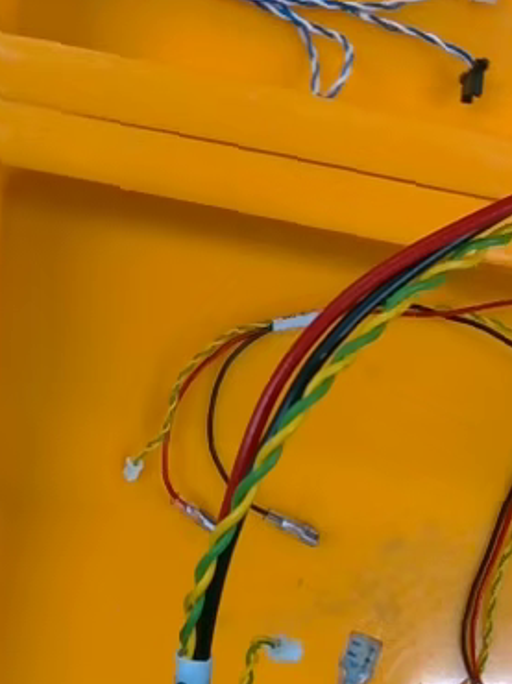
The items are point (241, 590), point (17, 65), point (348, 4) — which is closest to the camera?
point (17, 65)

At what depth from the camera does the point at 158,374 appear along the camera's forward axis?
26.1cm

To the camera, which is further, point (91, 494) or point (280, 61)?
point (91, 494)

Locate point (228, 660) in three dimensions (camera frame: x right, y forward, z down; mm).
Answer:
(-11, 289, 130)

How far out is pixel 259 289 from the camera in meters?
0.255

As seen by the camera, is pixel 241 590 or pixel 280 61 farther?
pixel 241 590

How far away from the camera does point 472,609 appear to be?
287mm

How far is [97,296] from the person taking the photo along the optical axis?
254mm

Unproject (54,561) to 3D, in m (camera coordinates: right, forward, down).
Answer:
(-0.079, 0.276, 0.086)

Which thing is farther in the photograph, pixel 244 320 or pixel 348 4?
pixel 244 320

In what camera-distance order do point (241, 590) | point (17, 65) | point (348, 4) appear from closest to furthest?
point (17, 65) → point (348, 4) → point (241, 590)

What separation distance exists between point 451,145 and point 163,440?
139 millimetres

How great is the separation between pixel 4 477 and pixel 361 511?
0.135 metres

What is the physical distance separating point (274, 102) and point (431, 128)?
39 mm

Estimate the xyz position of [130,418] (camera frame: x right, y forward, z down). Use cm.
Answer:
(-4.6, 26.4, 2.8)

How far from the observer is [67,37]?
23.4 centimetres

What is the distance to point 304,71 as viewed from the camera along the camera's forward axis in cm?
24.0

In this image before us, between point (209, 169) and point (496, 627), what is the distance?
8.55 inches

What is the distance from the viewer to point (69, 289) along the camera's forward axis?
25.3cm

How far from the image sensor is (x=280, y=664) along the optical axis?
29.1 centimetres

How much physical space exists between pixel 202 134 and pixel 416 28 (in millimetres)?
97

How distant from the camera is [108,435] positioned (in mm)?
265

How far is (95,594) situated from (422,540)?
5.08 inches
